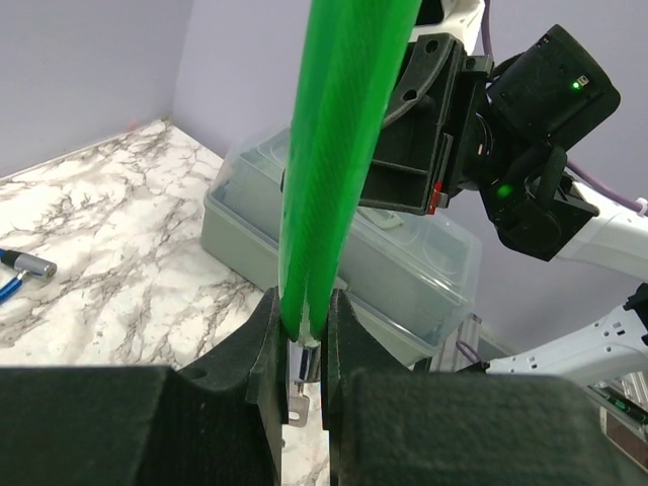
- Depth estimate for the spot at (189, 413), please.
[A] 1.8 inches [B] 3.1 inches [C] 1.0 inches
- A
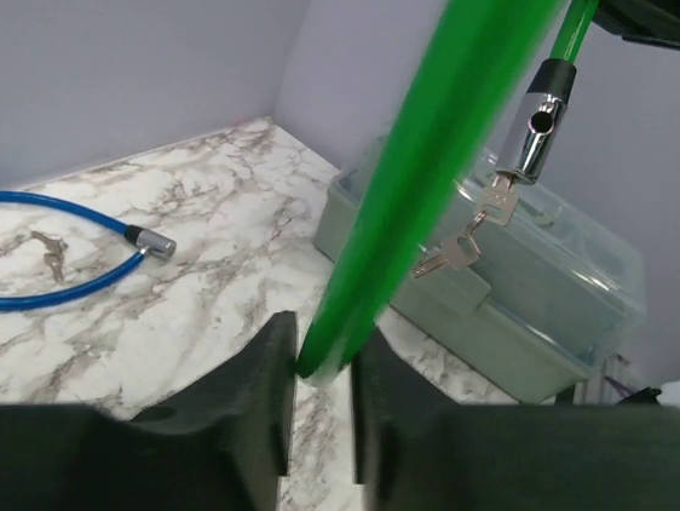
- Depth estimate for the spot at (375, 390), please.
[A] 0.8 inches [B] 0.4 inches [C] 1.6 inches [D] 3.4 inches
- D
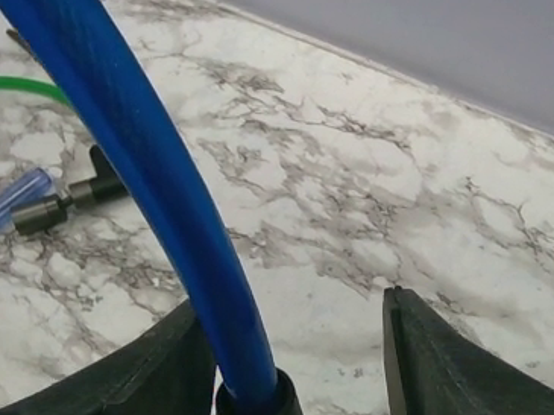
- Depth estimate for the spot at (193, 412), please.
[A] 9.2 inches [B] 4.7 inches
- B
